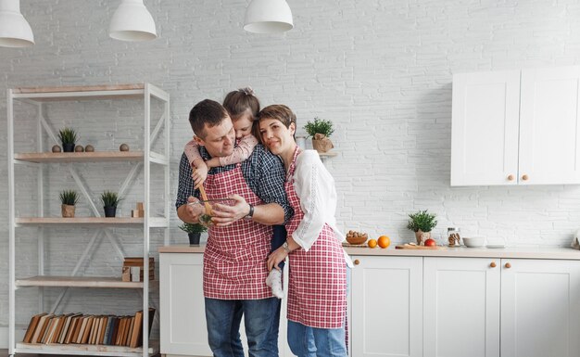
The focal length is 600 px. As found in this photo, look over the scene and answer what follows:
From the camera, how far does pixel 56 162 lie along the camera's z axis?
5.59 metres

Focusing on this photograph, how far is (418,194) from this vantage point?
496 cm

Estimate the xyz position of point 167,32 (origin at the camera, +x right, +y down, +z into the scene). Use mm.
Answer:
(-1123, -1331, 5473)

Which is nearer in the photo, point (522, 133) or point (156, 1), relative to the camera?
point (522, 133)

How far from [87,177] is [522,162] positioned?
12.4ft

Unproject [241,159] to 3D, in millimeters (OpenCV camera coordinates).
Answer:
(-197, -75, 2426)

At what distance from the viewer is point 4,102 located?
575 centimetres

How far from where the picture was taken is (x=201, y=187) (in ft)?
7.95

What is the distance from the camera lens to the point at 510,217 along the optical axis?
4824 mm

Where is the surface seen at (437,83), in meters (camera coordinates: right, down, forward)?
(1.22, -0.78, 4.94)

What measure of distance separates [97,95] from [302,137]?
1762mm

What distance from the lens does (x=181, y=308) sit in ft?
15.7

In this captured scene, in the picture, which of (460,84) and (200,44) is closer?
(460,84)

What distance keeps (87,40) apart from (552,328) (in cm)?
465

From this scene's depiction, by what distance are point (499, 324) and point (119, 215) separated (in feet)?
11.1

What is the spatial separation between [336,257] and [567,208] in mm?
2895

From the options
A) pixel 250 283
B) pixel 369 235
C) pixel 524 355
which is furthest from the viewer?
pixel 369 235

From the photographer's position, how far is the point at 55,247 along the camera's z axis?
5.64 m

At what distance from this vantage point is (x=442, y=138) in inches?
194

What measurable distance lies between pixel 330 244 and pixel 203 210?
597mm

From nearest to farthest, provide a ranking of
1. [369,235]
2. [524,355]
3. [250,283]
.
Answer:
1. [250,283]
2. [524,355]
3. [369,235]

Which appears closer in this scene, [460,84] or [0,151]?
[460,84]

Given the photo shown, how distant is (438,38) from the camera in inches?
195
